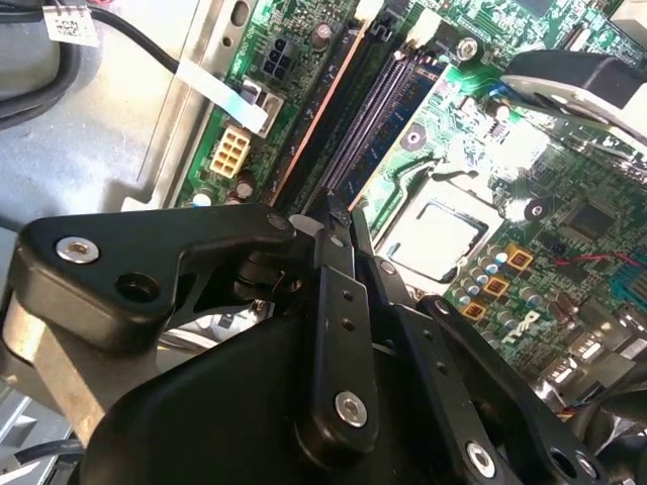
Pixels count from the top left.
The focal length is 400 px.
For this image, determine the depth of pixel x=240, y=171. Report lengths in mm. The distance between the lens and pixel x=240, y=171 is 169 millimetres.
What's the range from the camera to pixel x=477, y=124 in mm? Looking through the camera, pixel x=477, y=124 is about 173 millimetres away.
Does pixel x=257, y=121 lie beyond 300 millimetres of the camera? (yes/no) no
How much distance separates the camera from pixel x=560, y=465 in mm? The camera is separated from pixel x=560, y=465 by 77 millimetres.
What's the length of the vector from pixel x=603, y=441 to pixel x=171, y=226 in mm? In the real scene, pixel x=603, y=441 and pixel x=171, y=226 are separated by 210 millimetres, point to point.
